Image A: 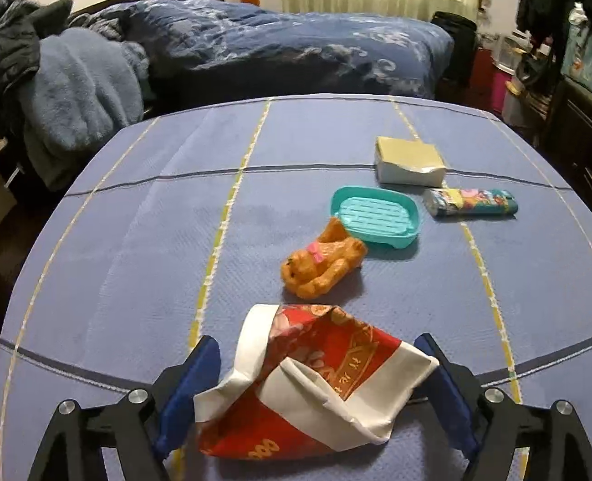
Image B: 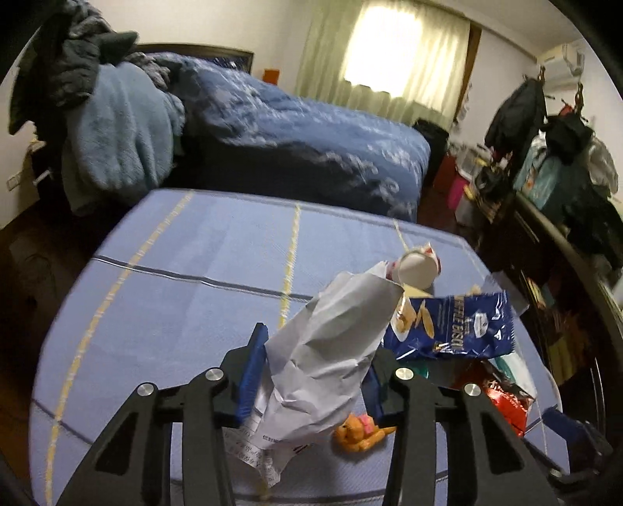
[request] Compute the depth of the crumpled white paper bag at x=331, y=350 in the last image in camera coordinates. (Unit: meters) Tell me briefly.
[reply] 0.085 meters, roughly.
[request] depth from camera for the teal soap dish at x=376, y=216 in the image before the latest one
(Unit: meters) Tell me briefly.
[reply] Roughly 0.158 meters.
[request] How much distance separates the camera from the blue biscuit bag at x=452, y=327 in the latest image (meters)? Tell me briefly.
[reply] About 0.176 meters from the camera.
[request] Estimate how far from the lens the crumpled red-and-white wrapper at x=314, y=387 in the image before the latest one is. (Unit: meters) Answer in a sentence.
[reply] The camera is 0.072 meters from the crumpled red-and-white wrapper at x=314, y=387 in the image before the latest one.
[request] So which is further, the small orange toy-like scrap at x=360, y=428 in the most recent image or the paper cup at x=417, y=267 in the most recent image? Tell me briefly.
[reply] the paper cup
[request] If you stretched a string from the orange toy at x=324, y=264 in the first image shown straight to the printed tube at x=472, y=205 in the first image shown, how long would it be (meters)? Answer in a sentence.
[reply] It's about 0.119 meters.
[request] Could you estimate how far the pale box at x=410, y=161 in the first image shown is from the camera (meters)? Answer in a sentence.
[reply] I'd say 0.181 meters.
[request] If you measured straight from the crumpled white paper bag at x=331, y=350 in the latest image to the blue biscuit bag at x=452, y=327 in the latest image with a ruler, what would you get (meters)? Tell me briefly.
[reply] Estimated: 0.150 meters.
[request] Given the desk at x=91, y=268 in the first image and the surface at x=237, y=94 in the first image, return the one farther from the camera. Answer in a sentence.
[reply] The surface at x=237, y=94 in the first image lies farther out.
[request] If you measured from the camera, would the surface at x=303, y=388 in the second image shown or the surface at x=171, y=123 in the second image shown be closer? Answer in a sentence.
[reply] The surface at x=303, y=388 in the second image shown is nearer.
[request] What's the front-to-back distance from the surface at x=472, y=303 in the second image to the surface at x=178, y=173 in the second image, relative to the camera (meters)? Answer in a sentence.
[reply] It's 0.384 meters farther away.
